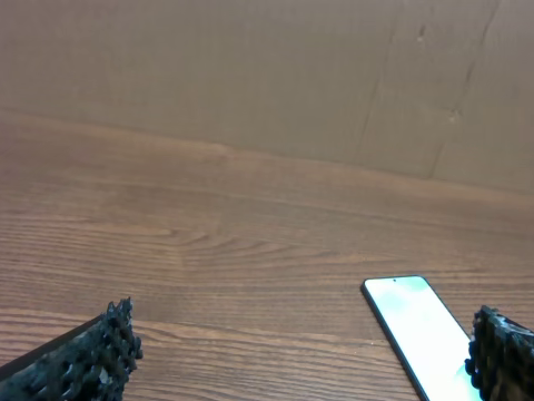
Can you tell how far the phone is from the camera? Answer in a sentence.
The phone appears at a camera distance of 12 in.
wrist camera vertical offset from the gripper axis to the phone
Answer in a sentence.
The up/down offset of the phone from the tool axis, in the gripper frame, is 7 in down.
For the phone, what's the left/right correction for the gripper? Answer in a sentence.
The lateral move that lines the hand up with the phone is 4 in right.
